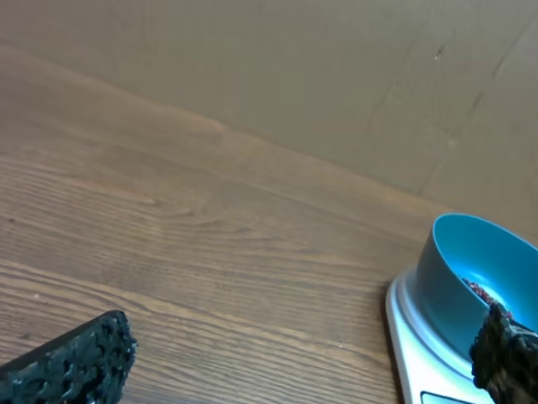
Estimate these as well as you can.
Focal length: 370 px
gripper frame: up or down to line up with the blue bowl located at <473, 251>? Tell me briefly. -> It's down.
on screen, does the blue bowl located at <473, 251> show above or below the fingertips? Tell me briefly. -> In the image, the blue bowl located at <473, 251> is above the fingertips.
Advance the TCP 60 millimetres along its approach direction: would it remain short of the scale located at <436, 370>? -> yes
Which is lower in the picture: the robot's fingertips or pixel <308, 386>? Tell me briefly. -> Pixel <308, 386> is lower in the picture.
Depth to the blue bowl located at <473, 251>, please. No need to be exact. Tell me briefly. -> The depth of the blue bowl is 399 millimetres.
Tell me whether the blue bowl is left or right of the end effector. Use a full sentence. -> The side of the gripper that the blue bowl is on is the right.
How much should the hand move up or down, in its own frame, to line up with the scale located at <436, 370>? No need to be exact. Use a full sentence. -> The up/down offset of the scale located at <436, 370> from the tool axis, in the gripper's frame, is 186 millimetres down.
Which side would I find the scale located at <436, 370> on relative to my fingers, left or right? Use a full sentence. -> Relative to my fingers, the scale located at <436, 370> is on my right.
